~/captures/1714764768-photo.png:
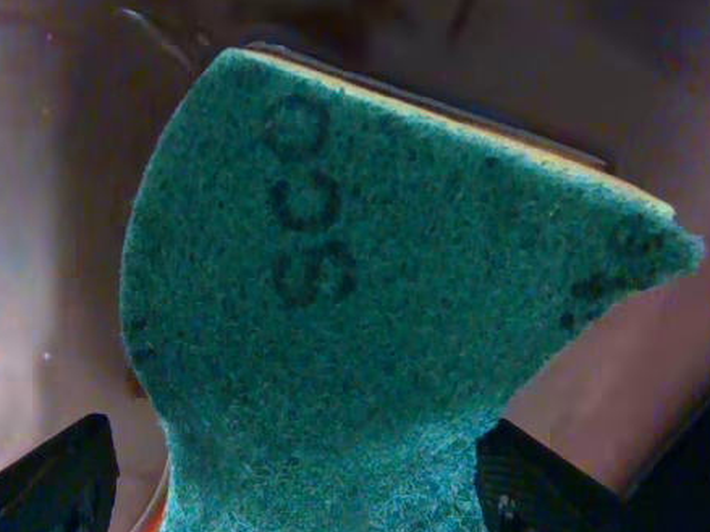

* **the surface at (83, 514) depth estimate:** 81 millimeters.
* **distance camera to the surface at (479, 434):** 85 millimeters.
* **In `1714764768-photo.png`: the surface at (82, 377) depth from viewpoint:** 102 millimeters.
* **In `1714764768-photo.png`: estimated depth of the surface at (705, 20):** 92 millimeters.
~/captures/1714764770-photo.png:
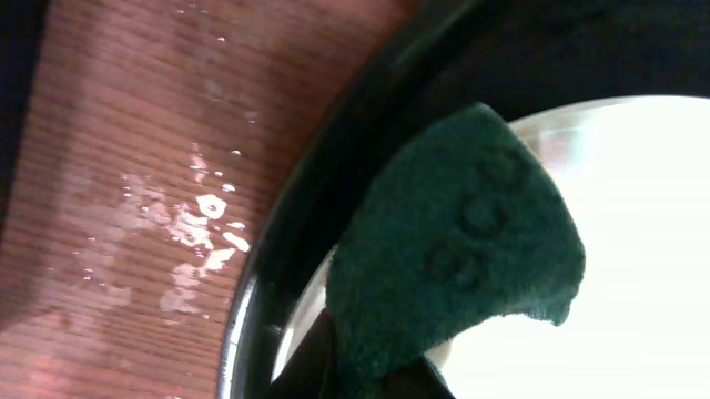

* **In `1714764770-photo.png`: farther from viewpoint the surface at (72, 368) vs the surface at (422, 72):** The surface at (72, 368).
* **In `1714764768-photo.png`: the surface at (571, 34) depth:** 90 millimeters.
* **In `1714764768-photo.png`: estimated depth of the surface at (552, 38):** 90 millimeters.
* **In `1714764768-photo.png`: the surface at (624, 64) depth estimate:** 93 millimeters.
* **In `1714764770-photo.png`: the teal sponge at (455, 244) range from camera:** 75 millimeters.
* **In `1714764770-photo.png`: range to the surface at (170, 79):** 92 millimeters.
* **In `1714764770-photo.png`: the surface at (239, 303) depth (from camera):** 111 millimeters.
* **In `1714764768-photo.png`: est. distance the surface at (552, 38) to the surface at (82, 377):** 108 millimeters.
